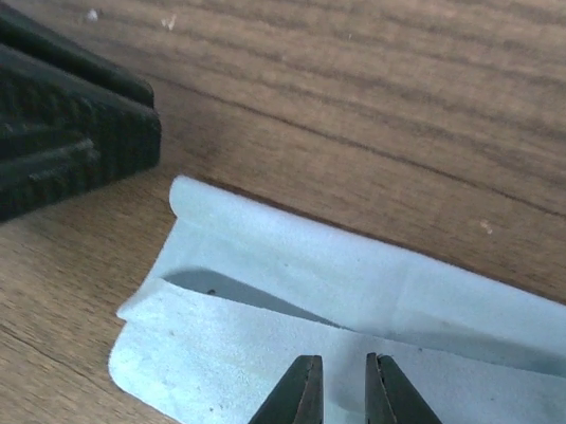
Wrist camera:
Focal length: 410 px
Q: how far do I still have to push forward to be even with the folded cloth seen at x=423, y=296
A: 2 cm
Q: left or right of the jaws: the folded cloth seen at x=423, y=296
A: Right
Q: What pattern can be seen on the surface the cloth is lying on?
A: It has a wood-grain pattern with darker streaks running across it.
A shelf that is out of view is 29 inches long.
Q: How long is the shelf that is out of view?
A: The shelf is 29 inches long.
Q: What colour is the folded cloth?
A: Pale blue
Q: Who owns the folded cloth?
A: Can't tell from the photo
